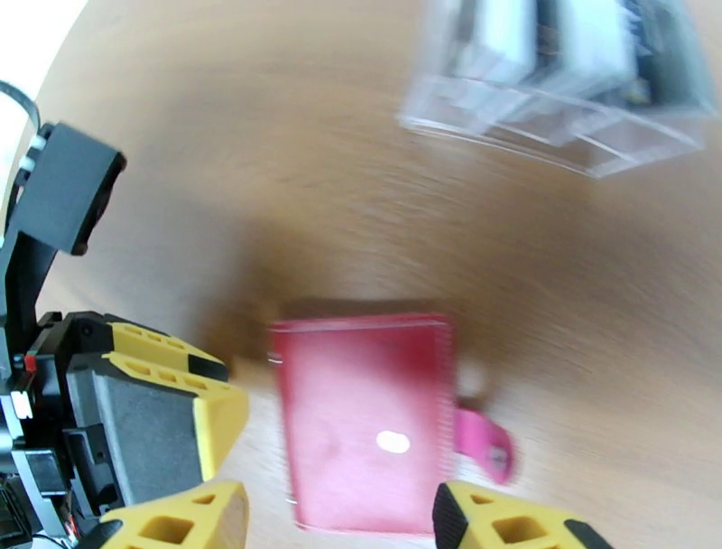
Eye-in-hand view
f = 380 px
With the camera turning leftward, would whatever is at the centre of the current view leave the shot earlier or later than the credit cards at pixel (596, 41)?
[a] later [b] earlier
a
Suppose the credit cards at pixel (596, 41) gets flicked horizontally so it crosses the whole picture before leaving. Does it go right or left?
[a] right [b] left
b
